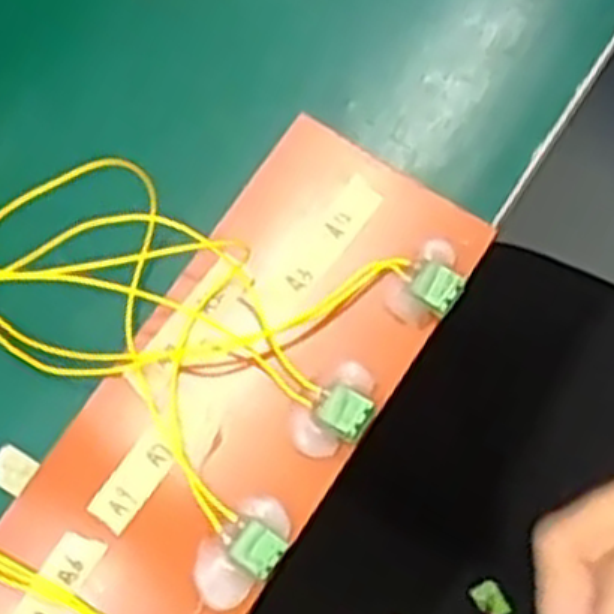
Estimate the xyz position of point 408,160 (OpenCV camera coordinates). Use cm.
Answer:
(3.2, -4.7, 35.0)

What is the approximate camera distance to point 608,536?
0.304 m

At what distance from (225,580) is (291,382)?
5.9 cm

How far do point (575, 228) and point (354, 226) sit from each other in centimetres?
94.9

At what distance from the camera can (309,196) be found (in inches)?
13.16

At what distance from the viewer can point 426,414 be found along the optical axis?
1.832 feet

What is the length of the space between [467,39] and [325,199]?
7.9 centimetres

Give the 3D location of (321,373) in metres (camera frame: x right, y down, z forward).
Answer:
(0.004, 0.019, 0.320)

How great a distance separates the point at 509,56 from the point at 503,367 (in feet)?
0.787

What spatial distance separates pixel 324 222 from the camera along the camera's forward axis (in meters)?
0.332

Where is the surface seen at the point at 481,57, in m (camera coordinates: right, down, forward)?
(0.057, -0.082, 0.359)

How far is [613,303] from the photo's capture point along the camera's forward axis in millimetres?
594

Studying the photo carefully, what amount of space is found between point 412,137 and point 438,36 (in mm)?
38

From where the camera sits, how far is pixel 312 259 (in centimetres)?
33.0

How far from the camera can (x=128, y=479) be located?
1.024 ft

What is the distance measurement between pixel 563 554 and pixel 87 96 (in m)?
0.234

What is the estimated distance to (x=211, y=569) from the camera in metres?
0.304

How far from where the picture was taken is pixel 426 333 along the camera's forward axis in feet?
1.060
